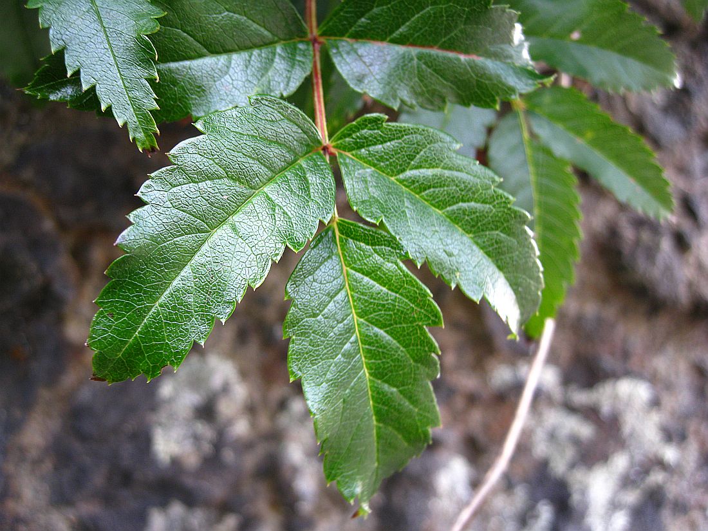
What's the grasp width for the green leaflet seen at column 362, row 355? (in m) Reply in plain English.
Something like 0.020 m.
real length of the green leaflet seen at column 362, row 355? (in m) Reply in plain English.
0.038 m or so.
How far does the green leaflet seen at column 362, row 355 lie from the point of view of this shot? (in m) Reply in plain English.
0.086 m, roughly.
